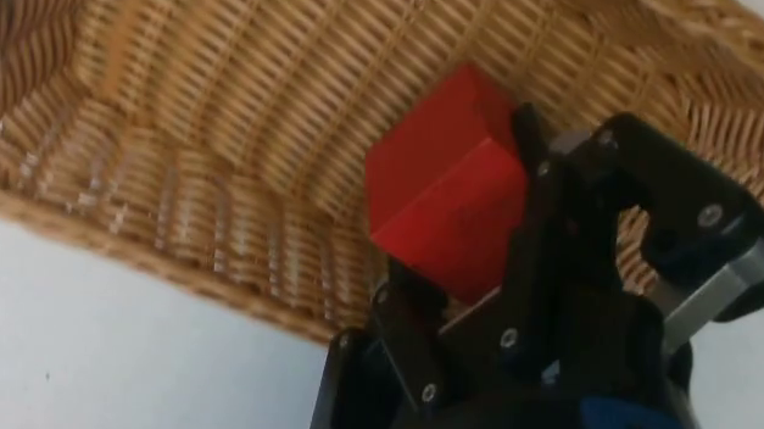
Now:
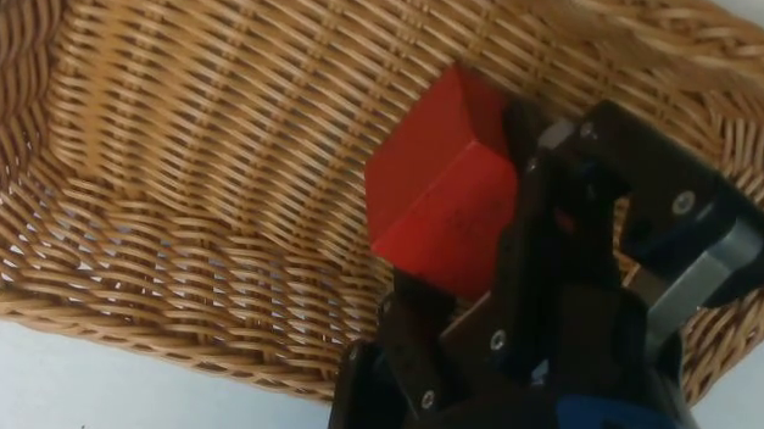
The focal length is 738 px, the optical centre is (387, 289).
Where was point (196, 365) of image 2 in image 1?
[195, 290]
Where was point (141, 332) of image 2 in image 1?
[146, 252]
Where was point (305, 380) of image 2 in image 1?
[296, 317]
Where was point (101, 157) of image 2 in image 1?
[120, 80]
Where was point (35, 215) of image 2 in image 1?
[53, 127]
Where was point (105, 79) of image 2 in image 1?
[136, 4]
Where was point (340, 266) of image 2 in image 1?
[332, 217]
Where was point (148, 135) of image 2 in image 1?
[168, 65]
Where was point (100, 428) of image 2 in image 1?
[65, 377]
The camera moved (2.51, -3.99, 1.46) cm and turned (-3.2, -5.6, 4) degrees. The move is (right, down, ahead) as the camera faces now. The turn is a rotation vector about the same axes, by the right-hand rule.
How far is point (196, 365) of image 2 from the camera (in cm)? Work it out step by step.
Same point in image 1: (195, 290)
Lens distortion: small
Corrected for the turn = (195, 290) rotated by (3.2, 5.6, -4) degrees = (269, 260)
Shift in y = 260 - 365 = -105 px
Pixels from centre = 260 - 289 = -29 px
Depth = (focal length · move down - pixels from centre · move ahead) / shift = (738 · (-3.99) - (-29) · 1.46) / (-105) = (-2944.62 - (-42.34)) / (-105) = -2902.28 / (-105) = 27.6 cm
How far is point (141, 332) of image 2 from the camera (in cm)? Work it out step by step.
Same point in image 1: (146, 252)
Lens distortion: small
Corrected for the turn = (146, 252) rotated by (3.2, 5.6, -4) degrees = (219, 226)
Shift in y = 226 - 332 = -106 px
Pixels from centre = 226 - 289 = -63 px
Depth = (focal length · move down - pixels from centre · move ahead) / shift = (738 · (-3.99) - (-63) · 1.46) / (-106) = (-2944.62 - (-91.98)) / (-106) = -2852.64 / (-106) = 26.9 cm
